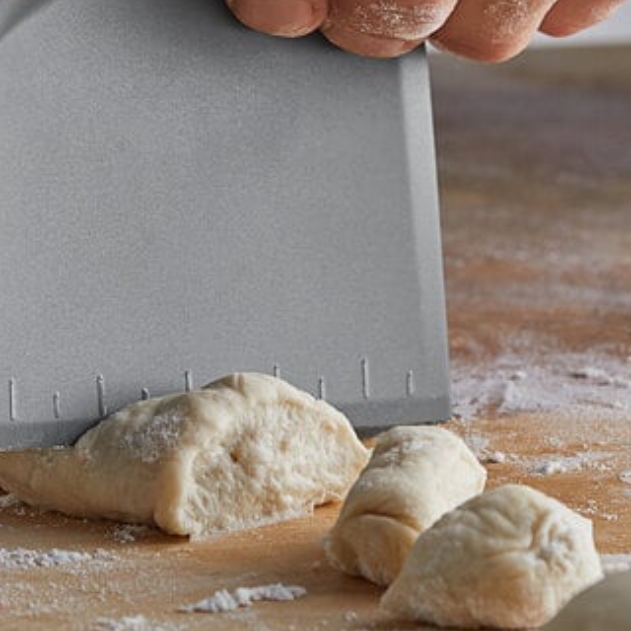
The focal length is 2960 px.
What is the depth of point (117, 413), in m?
0.640
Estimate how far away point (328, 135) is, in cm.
65.9
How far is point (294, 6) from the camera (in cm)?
63.8
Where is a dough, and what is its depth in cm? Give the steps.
Location: (497, 562)
Opposite edges: (383, 596), (592, 535)
Size in the image = √((592 − 383)² + (596 − 535)²) = 218 px
Actual size ≈ 4.2 cm
Distance from the camera = focal length × actual size ÷ size in the image = 2960 × 4.2 ÷ 218 = 57.0 cm
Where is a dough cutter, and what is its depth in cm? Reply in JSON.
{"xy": [156, 156], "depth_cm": 64.4}
